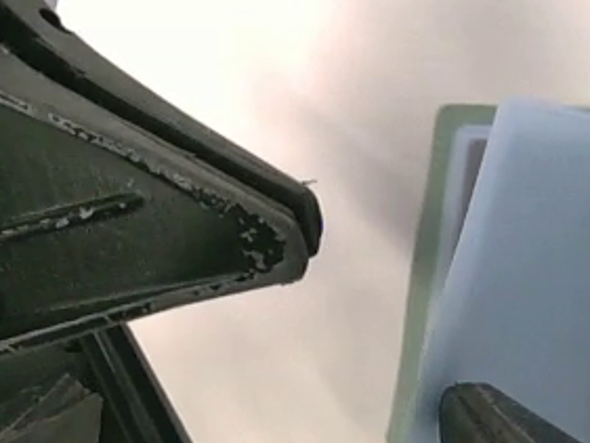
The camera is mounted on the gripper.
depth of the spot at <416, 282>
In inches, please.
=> Maybe 9.8 in.
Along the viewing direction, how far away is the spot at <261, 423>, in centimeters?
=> Around 31.5 cm.
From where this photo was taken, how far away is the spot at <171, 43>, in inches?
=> Roughly 16.6 in.
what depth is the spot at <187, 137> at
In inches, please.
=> It's roughly 6.8 in from the lens.
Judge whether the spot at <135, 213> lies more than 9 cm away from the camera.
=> Yes.
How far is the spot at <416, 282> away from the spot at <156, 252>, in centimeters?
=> roughly 10.5 cm
